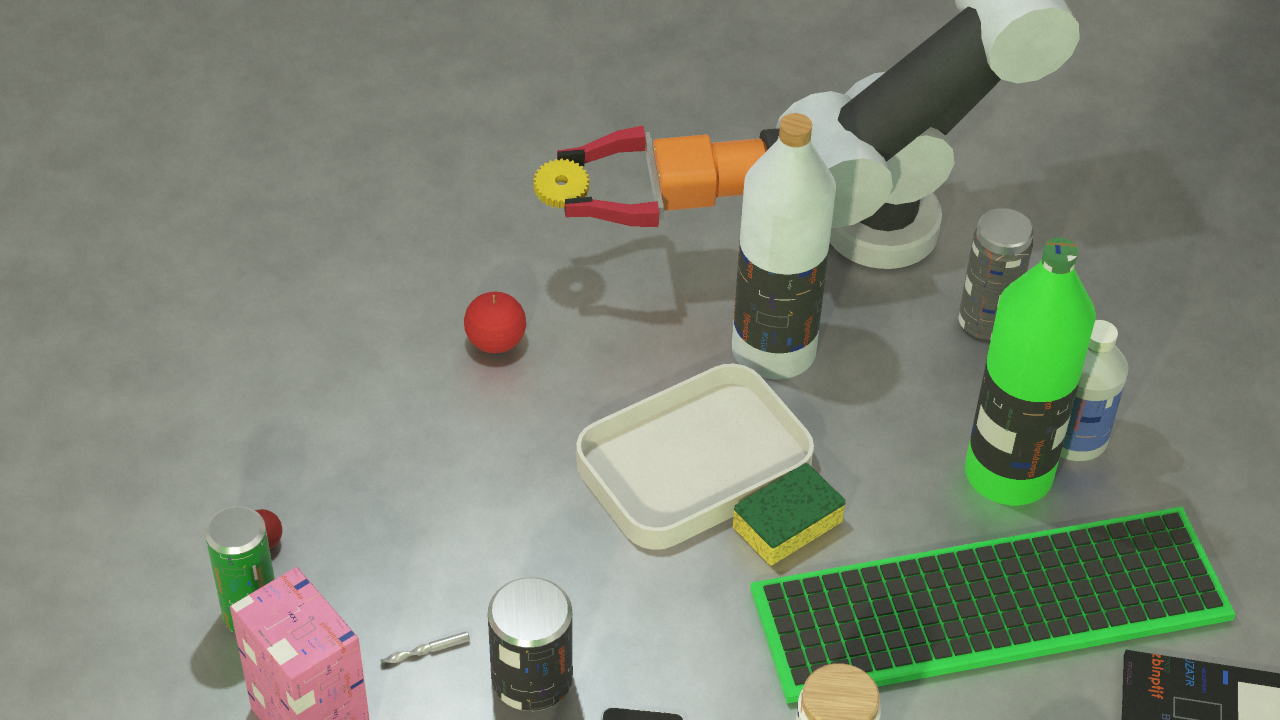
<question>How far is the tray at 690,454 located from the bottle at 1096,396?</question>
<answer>approx 0.40 m</answer>
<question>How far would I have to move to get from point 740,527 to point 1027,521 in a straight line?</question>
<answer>Close to 0.28 m.</answer>
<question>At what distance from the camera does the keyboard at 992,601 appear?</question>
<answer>I'd estimate 2.03 m.</answer>
